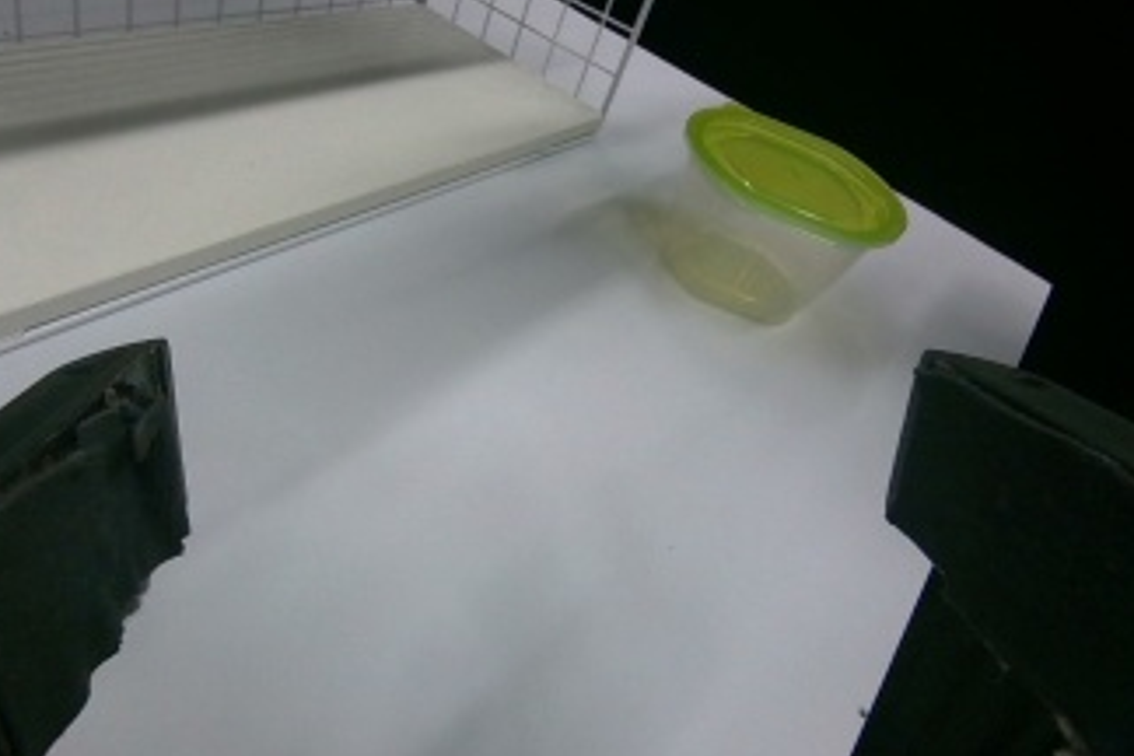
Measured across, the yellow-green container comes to 8.0cm.
